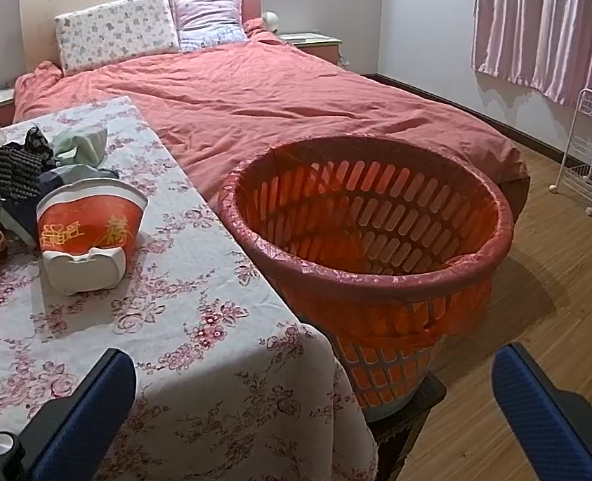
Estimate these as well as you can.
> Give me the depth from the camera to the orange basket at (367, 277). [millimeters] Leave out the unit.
294
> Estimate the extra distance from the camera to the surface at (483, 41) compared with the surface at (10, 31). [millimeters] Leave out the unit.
465
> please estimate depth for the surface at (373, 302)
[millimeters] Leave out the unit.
291
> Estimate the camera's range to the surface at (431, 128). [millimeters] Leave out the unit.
1192
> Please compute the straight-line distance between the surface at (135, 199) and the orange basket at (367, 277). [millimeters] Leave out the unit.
177
